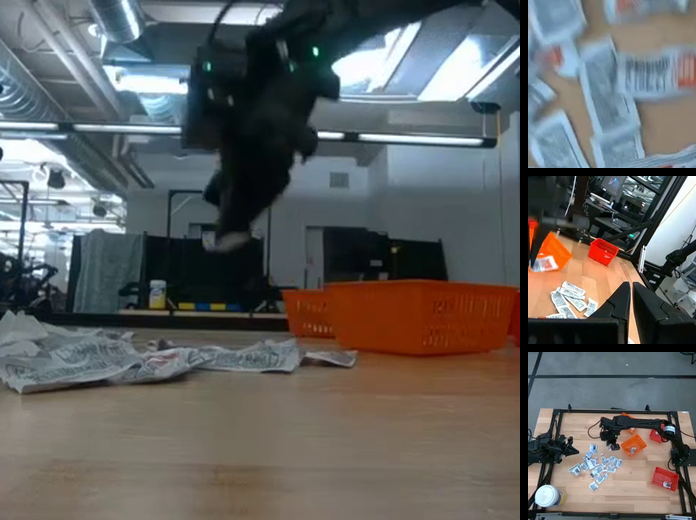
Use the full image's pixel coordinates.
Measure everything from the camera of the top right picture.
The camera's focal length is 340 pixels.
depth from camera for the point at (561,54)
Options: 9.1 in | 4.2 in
9.1 in
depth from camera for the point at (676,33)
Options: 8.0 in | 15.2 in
8.0 in
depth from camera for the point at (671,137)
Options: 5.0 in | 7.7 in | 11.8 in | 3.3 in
7.7 in
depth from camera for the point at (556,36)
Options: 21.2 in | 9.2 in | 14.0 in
9.2 in
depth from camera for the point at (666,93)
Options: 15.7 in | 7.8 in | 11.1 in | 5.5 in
7.8 in
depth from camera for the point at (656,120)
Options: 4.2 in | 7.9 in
7.9 in
